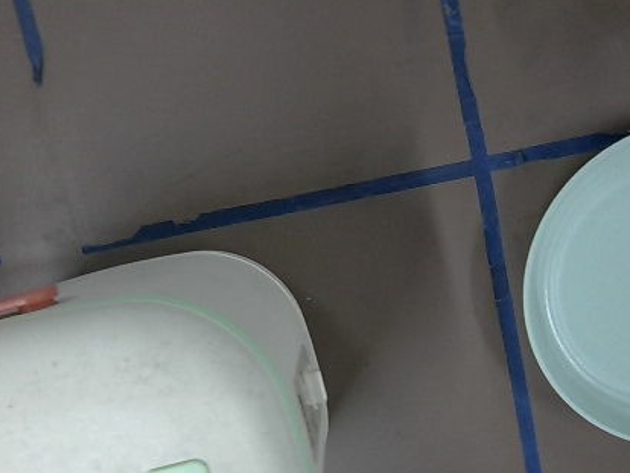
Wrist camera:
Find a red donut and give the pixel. Not in view
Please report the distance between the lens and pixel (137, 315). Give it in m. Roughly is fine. 0.28
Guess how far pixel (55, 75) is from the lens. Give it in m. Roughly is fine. 0.44
